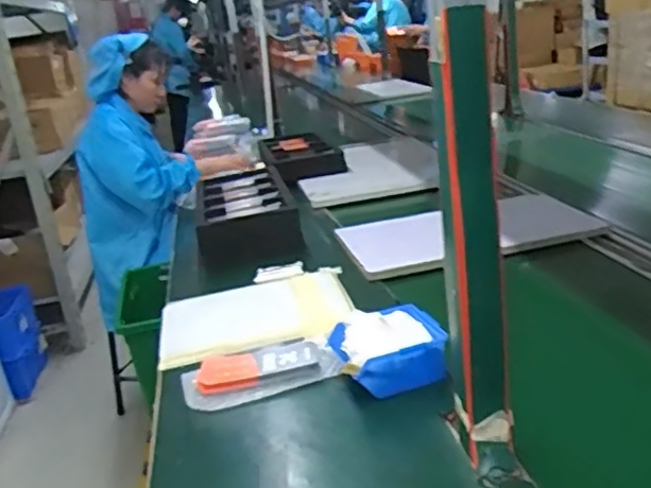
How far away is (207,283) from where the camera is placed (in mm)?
1387

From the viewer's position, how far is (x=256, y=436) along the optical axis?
836 millimetres

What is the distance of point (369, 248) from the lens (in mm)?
1443

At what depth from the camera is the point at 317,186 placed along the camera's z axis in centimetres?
190.9

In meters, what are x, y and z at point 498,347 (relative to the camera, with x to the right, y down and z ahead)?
(0.174, 0.104, 0.687)

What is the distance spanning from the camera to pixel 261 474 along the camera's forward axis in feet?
2.500

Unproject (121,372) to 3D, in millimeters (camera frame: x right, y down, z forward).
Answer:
(-675, 427, 2306)

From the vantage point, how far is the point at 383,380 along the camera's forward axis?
0.861 m

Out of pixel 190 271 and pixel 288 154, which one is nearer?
pixel 190 271

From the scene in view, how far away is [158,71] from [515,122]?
1.356 m

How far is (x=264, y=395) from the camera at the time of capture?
3.004 feet

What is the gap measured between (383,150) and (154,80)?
752 mm

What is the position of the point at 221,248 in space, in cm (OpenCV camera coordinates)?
(-21.7, 1.0, 144.5)

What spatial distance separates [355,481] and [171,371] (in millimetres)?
407

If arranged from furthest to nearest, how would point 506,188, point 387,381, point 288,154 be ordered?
point 288,154 > point 506,188 > point 387,381

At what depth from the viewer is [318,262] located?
137.3 centimetres

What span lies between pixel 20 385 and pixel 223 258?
1587 millimetres

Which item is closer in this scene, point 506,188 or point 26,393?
point 506,188

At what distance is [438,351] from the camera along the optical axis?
0.862 m

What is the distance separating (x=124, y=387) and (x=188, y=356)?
1363 mm

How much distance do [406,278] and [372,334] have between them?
1.150 feet

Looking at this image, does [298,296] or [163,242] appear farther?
[163,242]

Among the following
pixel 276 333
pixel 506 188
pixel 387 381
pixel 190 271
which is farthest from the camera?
pixel 506 188
